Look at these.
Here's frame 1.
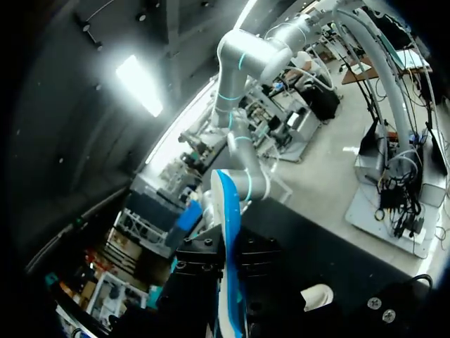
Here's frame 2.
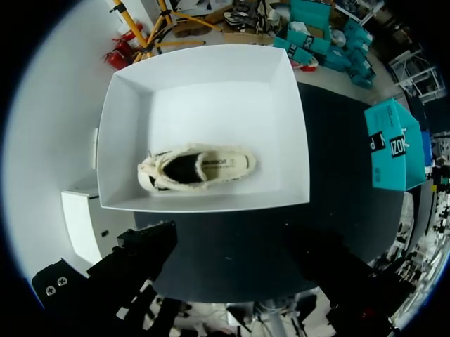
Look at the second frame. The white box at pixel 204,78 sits 1 foot from the camera.
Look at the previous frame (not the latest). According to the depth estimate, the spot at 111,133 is 8 feet from the camera.
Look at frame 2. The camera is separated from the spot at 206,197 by 1 foot.
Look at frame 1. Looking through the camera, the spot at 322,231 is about 1 foot away.
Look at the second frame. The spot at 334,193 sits 1 foot from the camera.
